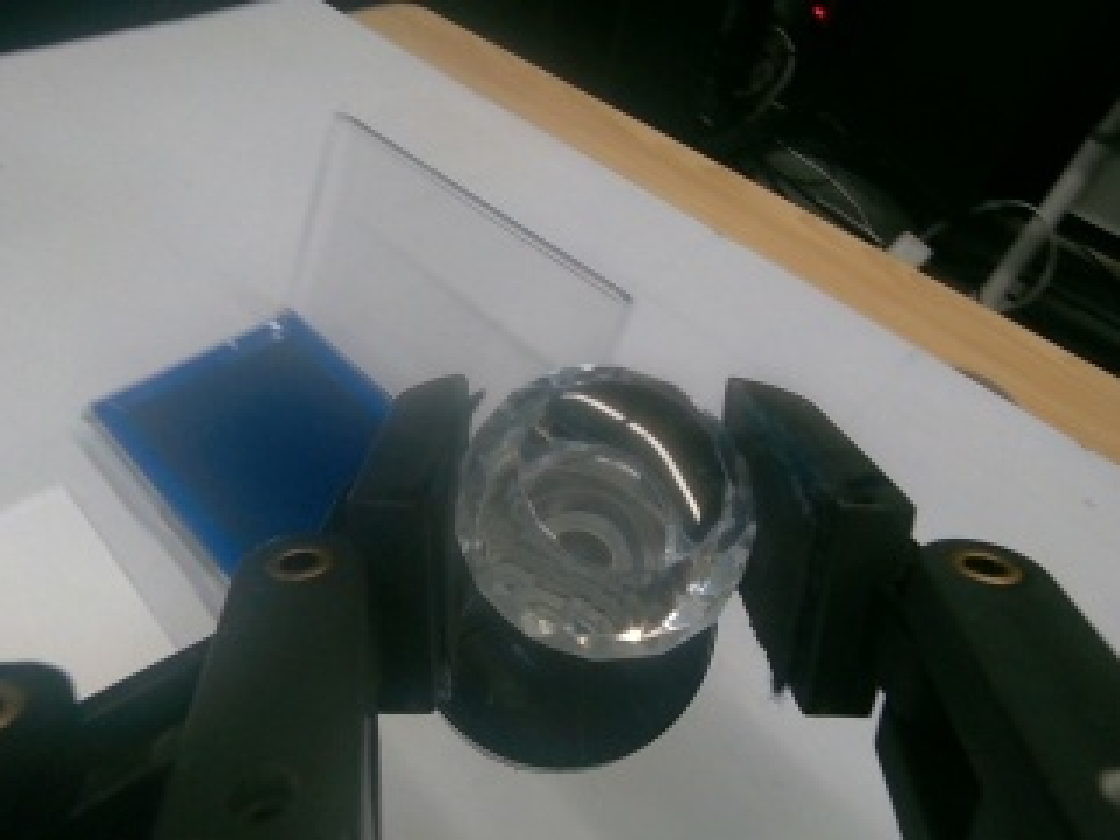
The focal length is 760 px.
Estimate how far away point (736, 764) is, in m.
0.223
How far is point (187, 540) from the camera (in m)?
0.246
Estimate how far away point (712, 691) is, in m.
0.237
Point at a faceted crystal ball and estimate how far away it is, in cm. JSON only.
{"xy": [603, 498], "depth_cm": 9.1}
